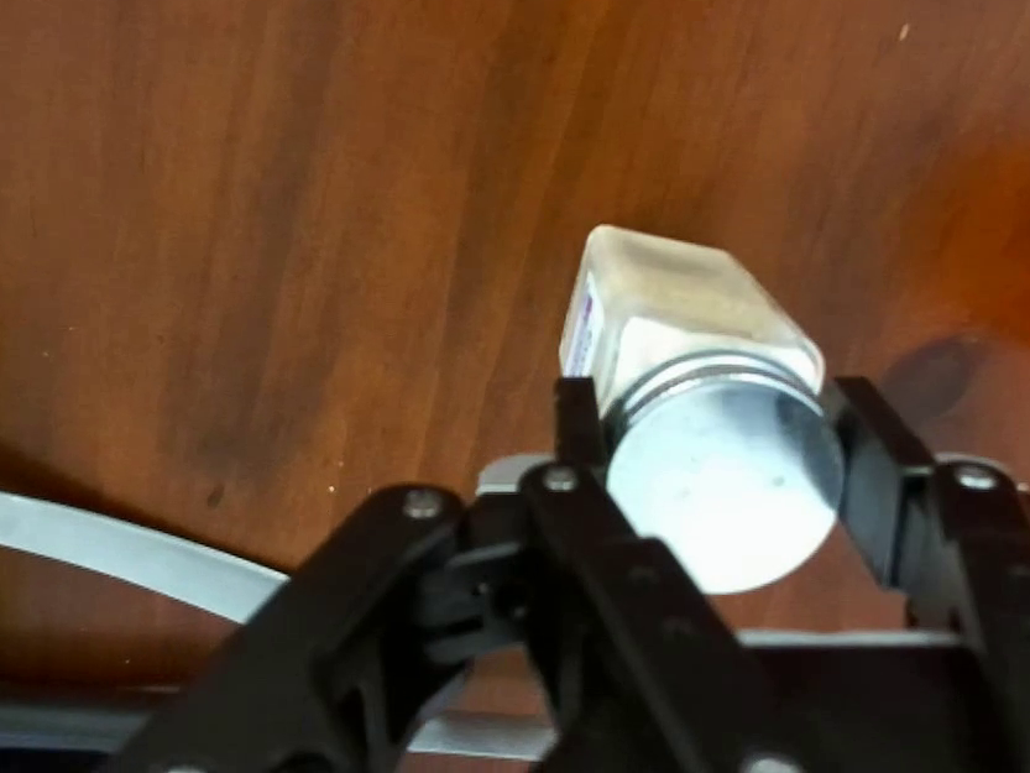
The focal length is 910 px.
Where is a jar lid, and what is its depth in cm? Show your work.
Pixel: (727, 468)
Edges: (655, 370), (800, 563)
Size in the image = √((800 − 655)² + (563 − 370)²) = 241 px
Actual size ≈ 4.3 cm
Distance from the camera = focal length × actual size / size in the image = 910 × 4.3 / 241 = 16.2 cm
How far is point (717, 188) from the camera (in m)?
0.245
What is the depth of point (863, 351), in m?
0.264
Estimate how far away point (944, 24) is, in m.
0.232
